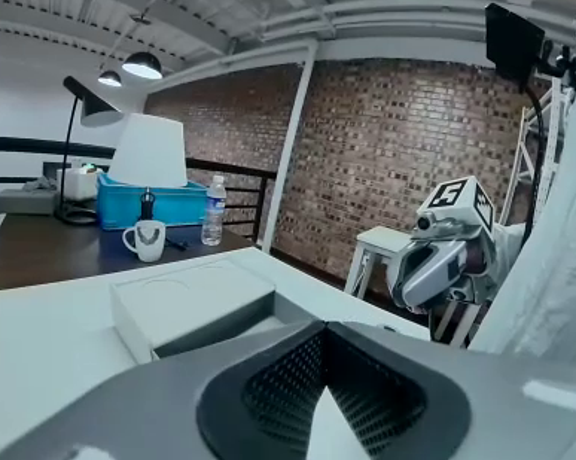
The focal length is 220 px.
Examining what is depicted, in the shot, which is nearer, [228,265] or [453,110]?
[228,265]

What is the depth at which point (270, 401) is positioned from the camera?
0.073m

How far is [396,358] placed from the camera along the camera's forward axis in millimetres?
73

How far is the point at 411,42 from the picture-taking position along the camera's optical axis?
1.759 metres

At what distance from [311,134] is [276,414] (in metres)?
2.717

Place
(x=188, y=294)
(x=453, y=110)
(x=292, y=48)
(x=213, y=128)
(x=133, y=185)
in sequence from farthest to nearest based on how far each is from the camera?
(x=213, y=128) → (x=292, y=48) → (x=453, y=110) → (x=133, y=185) → (x=188, y=294)

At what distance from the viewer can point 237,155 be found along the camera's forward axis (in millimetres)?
3215

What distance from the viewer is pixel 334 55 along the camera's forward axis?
7.496 ft

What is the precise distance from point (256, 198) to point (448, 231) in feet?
8.552

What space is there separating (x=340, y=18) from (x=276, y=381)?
3.237m

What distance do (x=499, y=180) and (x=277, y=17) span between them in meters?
3.322

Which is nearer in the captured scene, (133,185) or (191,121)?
(133,185)

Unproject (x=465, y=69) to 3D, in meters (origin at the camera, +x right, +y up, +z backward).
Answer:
(1.696, 1.581, -1.487)

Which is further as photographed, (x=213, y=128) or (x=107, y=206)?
(x=213, y=128)

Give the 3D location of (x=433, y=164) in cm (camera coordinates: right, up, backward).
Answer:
(134.6, 60.8, -177.5)

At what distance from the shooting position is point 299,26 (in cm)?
230.9

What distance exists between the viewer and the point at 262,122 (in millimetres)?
2918

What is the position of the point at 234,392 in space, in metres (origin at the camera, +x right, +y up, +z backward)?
(-0.017, -0.049, -0.061)

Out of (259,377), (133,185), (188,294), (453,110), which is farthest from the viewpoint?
(453,110)

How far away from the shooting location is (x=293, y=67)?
2.602 meters

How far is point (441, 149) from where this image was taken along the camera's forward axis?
1.726 metres

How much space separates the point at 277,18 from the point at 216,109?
1738 millimetres

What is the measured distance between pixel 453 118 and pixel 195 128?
399.4cm
